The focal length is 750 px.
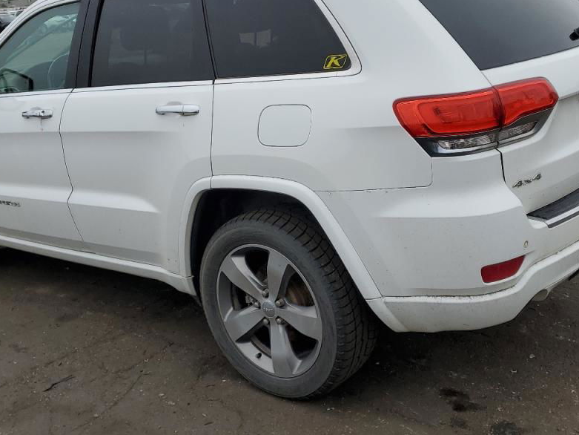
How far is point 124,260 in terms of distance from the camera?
377 centimetres

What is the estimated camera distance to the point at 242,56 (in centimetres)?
309

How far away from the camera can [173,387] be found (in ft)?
11.4

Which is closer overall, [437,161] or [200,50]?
[437,161]

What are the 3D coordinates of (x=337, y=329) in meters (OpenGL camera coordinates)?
(0.18, -0.43, -2.94)

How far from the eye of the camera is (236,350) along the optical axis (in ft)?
11.0

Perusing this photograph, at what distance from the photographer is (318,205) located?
9.20ft

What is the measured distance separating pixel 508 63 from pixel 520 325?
1.54 metres

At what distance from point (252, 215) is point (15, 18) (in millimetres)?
2043

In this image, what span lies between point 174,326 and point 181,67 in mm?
1472

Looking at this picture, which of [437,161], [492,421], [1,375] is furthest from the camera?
[1,375]

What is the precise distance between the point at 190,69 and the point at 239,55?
0.28 m

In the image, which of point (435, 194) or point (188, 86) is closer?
point (435, 194)

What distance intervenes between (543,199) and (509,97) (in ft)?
1.48

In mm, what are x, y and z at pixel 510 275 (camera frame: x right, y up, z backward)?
(778, -201, -2693)

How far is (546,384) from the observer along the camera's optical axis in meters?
3.27

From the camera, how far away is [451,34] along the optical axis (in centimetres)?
270

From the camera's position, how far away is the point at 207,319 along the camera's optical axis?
3655mm

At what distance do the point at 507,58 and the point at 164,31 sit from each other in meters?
1.54

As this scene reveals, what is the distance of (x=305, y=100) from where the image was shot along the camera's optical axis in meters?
2.82

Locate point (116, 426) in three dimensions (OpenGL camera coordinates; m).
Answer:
(-0.72, -0.87, -3.19)

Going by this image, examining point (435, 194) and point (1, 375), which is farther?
point (1, 375)

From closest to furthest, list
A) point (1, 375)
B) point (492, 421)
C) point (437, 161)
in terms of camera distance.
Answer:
point (437, 161) → point (492, 421) → point (1, 375)
